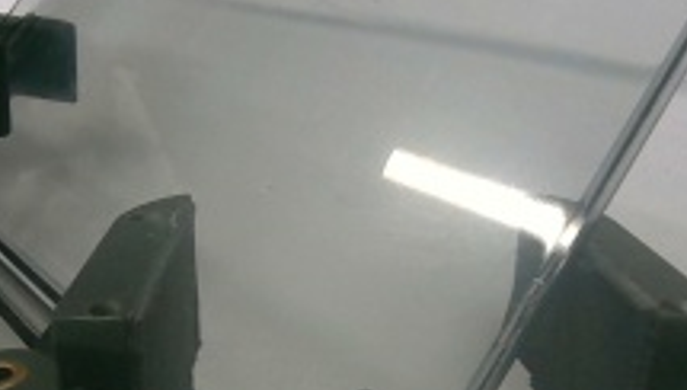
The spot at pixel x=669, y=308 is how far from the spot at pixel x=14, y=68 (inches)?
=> About 7.4 inches
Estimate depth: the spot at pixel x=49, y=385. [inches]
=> About 2.5 inches
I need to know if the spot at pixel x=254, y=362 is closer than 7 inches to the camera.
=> Yes
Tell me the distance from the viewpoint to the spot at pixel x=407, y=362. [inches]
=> About 4.3 inches
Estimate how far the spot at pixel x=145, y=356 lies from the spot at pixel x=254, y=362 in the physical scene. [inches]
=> About 2.5 inches
